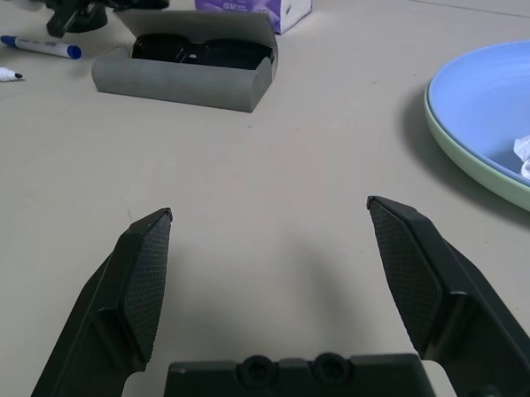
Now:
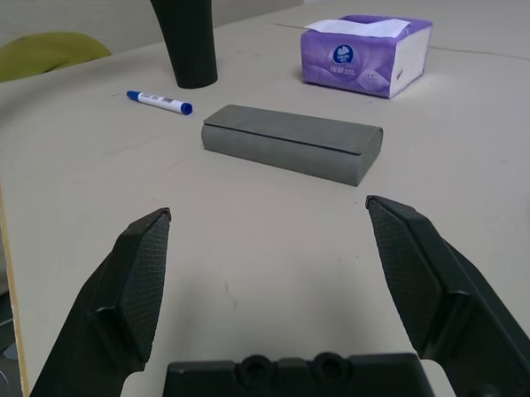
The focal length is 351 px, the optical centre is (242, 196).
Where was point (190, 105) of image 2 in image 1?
[77, 48]
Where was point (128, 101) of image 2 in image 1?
[3, 47]
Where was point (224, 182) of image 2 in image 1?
[122, 121]
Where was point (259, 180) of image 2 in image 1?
[158, 116]
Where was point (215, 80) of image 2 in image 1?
[105, 23]
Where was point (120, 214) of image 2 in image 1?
[7, 164]
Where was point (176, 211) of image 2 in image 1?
[72, 154]
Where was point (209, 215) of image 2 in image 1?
[108, 154]
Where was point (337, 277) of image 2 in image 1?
[237, 193]
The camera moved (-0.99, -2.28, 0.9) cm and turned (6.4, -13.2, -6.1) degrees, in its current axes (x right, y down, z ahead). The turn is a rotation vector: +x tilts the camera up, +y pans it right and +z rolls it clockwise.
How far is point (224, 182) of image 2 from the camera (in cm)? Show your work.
Same point in image 1: (122, 121)
Lens distortion: small
Corrected for the turn = (122, 121) rotated by (-6.4, 13.2, 6.1) degrees = (214, 156)
Parallax in y = 156 − 182 = -26 px
Pixels from centre = 156 − 196 = -40 px
Depth = (focal length × move down − pixels from centre × move ahead) / parallax = (351 × (-2.28) − (-40) × 0.9) / (-26) = (-800.28 − (-36)) / (-26) = -764.28 / (-26) = 29.4 cm
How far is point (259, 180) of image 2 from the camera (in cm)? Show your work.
Same point in image 1: (158, 116)
Lens distortion: small
Corrected for the turn = (158, 116) rotated by (-6.4, 13.2, 6.1) degrees = (248, 154)
Parallax in y = 154 − 180 = -26 px
Pixels from centre = 154 − 196 = -42 px
Depth = (focal length × move down − pixels from centre × move ahead) / parallax = (351 × (-2.28) − (-42) × 0.9) / (-26) = (-800.28 − (-37.8)) / (-26) = -762.48 / (-26) = 29.3 cm
